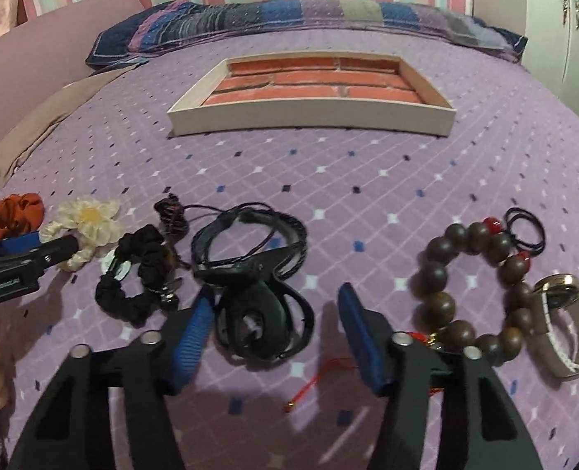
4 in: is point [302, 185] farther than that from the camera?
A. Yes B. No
A
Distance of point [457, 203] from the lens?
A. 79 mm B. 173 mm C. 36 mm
B
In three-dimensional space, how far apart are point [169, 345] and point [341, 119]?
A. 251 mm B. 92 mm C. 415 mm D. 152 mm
A
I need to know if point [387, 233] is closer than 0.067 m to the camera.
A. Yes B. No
B
